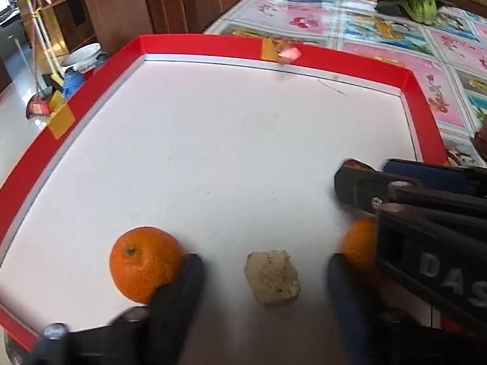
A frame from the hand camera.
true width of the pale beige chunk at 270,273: 0.8 inches.
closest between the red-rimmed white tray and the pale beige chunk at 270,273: The pale beige chunk.
